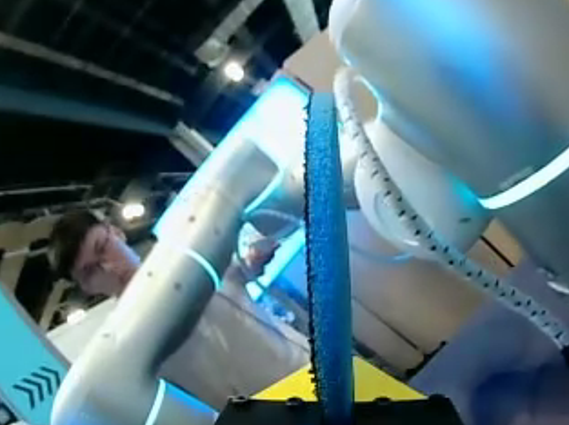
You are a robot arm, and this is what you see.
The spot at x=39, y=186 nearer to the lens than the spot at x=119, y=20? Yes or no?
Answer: No
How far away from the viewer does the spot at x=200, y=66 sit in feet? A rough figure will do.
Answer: 21 feet
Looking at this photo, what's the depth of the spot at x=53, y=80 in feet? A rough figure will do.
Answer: 15 feet
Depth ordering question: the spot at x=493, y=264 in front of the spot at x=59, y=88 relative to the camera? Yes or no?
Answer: Yes
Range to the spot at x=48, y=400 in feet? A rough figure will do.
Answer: 6 feet
